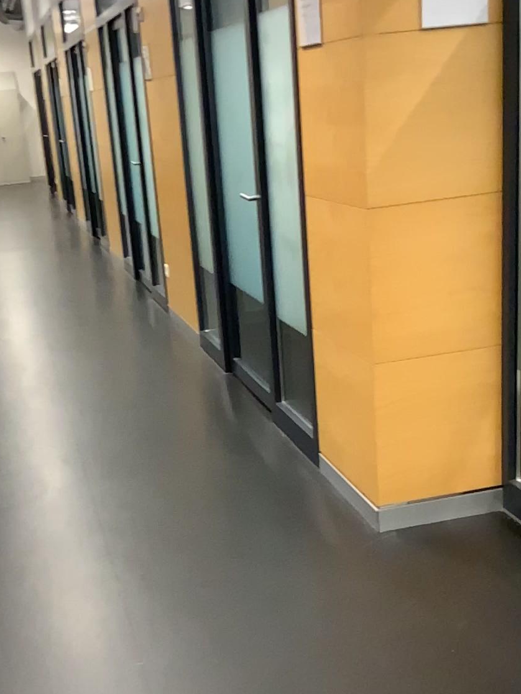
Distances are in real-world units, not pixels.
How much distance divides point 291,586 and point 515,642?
2.25 feet

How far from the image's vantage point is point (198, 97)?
500 cm

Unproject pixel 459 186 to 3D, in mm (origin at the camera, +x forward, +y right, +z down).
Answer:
(3136, 612, -497)

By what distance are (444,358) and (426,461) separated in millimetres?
354

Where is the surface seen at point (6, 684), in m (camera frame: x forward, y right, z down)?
(2.56, -0.68, 0.90)

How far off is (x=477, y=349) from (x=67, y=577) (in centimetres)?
154

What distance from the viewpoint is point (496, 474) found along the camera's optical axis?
3.46 metres

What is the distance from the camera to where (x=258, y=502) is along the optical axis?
365 cm

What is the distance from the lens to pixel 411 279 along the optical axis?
3.17 meters

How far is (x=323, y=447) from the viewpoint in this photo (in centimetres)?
364

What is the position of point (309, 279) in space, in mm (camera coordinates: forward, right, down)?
(3302, 161, -223)

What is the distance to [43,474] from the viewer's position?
4.00 m

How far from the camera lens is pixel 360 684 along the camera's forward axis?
249 centimetres

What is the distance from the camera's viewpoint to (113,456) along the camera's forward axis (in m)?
4.16

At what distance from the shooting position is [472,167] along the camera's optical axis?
313 cm
